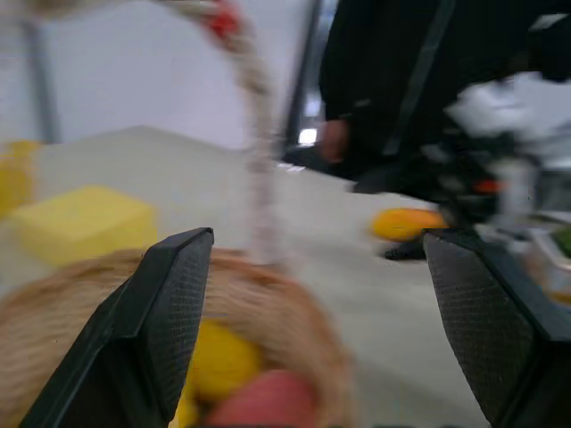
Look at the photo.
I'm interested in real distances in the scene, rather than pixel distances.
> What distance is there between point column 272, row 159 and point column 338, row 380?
~12.6 centimetres
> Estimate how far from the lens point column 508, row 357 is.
6.4 centimetres from the camera.
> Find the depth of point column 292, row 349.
About 22.8 centimetres.
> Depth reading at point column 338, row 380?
I'd estimate 18.3 centimetres.
